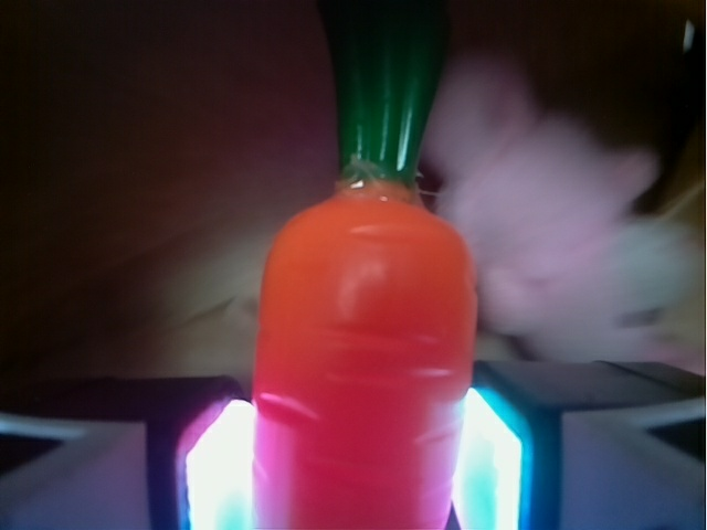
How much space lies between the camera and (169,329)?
0.113 m

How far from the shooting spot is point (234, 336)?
0.368 feet

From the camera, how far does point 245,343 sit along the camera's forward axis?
11.2cm

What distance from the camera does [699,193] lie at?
0.101 m

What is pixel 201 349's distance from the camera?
0.372ft

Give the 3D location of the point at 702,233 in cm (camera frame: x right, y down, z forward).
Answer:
(11.4, -1.2, 10.2)

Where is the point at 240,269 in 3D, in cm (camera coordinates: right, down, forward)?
(-2.9, 0.0, 11.0)

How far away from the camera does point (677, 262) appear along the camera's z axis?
10.3 cm

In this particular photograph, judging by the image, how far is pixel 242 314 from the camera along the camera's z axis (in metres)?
0.111

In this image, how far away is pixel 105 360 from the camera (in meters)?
0.116

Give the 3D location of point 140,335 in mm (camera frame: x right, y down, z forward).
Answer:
(-62, 21, 114)

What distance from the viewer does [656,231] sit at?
10.3 cm
